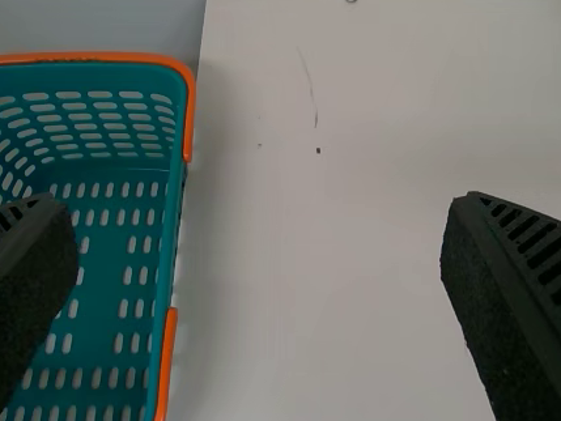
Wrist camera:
1. The teal basket located at (x=46, y=62) from the spot at (x=398, y=58), distance, in millimetres? Return JSON.
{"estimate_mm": 364}
2. the depth at the teal basket located at (x=46, y=62), in millimetres? Return JSON.
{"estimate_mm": 499}
3. Order the spot at (x=348, y=371) and the spot at (x=63, y=124) by distance to the camera: which is closest? Return JSON.
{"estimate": "spot at (x=348, y=371)"}
4. distance camera the spot at (x=47, y=58)
Give it in millimetres. Return JSON.
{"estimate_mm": 501}
5. Please tell me the depth of the spot at (x=137, y=339) as seen from the camera. Give it in millimetres. Return JSON.
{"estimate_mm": 571}
6. How much distance separates the camera from the spot at (x=127, y=164), in millimetres? Return JSON.
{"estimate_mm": 647}
7. Is the spot at (x=398, y=58) less than 800 millimetres from the camera? Return JSON.
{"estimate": true}
8. Distance of the spot at (x=378, y=26) from the lens, in millimetres? Return JSON.
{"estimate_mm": 557}
